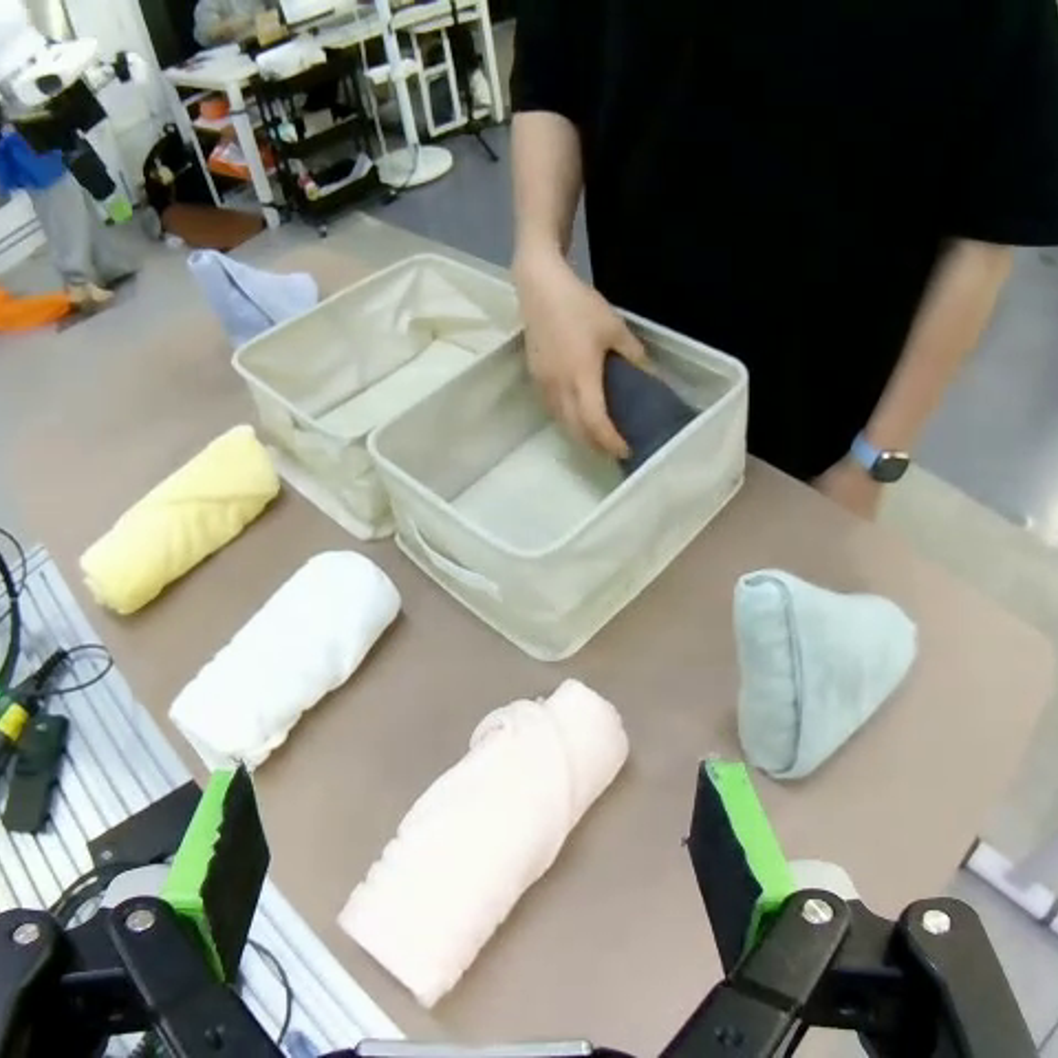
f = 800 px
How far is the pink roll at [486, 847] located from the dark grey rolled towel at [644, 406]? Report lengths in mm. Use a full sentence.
Taking depth into account, the pink roll and the dark grey rolled towel are 395 millimeters apart.

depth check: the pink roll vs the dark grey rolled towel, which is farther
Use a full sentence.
Of the pink roll and the dark grey rolled towel, the more remote from the camera is the dark grey rolled towel.

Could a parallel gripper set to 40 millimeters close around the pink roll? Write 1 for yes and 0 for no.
0

